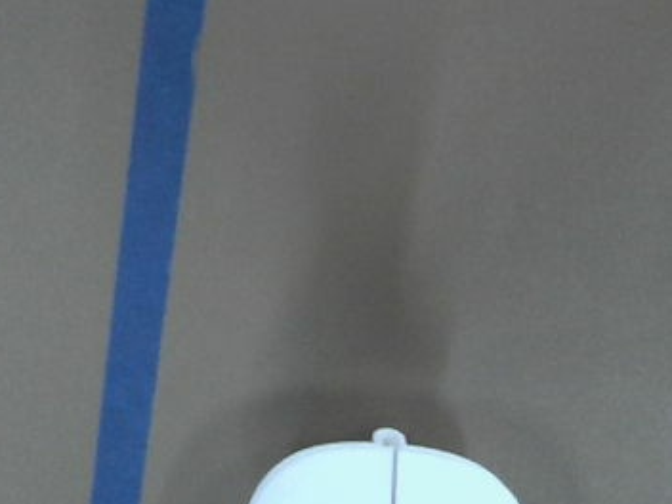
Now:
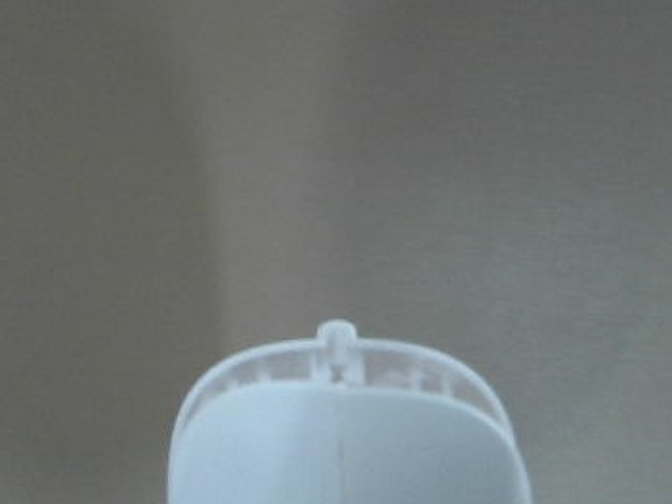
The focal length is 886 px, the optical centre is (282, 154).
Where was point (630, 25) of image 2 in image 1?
out of view
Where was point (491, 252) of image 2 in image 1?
out of view
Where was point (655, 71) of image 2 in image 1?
out of view
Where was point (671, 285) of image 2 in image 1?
out of view
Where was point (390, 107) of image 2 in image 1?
out of view
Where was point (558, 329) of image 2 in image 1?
out of view
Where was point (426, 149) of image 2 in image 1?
out of view
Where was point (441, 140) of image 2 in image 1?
out of view
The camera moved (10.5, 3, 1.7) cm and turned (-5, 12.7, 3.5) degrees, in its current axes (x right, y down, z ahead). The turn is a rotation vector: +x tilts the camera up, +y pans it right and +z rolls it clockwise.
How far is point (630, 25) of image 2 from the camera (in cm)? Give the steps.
Same point in image 1: out of view, so can't triangulate
Depth ≈ 19.8 cm
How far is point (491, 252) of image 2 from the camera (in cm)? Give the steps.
Same point in image 1: out of view, so can't triangulate
Depth ≈ 21.5 cm
